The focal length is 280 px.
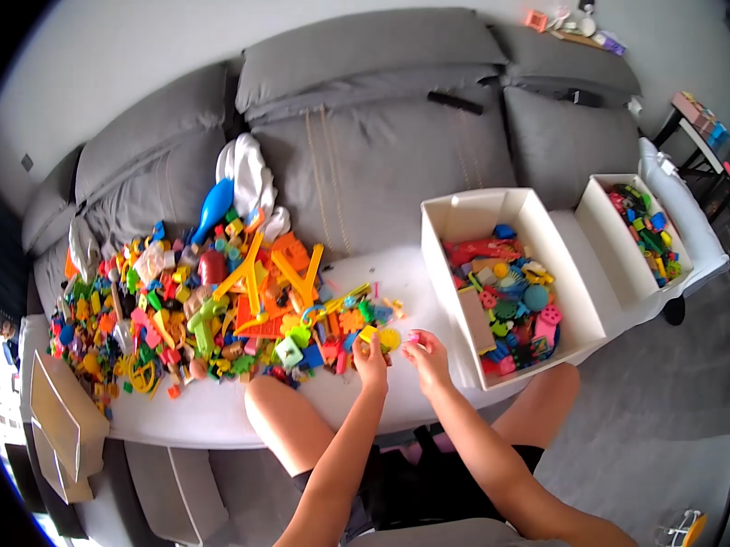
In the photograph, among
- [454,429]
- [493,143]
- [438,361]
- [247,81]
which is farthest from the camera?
[493,143]

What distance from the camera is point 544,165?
0.698 metres

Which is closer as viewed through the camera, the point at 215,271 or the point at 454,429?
the point at 454,429

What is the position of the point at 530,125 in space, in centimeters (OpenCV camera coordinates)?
(51.0, -47.4, 68.1)

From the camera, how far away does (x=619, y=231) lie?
529 mm

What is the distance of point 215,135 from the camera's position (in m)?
0.627

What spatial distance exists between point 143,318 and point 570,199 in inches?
52.99

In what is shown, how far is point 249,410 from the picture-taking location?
0.523 metres

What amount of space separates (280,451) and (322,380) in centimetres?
19.4

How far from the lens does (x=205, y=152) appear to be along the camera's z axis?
620 mm

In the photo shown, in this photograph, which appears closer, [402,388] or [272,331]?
[402,388]

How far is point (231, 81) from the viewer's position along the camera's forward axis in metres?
0.606

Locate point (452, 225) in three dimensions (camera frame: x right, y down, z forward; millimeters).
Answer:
(215, -119, 666)

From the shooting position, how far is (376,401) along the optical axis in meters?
0.458

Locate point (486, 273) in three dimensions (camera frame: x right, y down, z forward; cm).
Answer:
(28.2, -0.1, 61.3)

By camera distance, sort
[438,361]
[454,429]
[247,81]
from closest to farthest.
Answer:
[454,429], [438,361], [247,81]

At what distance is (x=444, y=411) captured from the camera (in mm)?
397

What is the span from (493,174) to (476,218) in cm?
15.4

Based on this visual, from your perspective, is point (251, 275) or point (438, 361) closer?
point (438, 361)

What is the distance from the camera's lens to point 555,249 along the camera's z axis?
21.05 inches

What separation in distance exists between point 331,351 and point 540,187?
2.546 ft

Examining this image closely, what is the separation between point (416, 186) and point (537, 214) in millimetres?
307

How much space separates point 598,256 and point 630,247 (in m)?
0.169
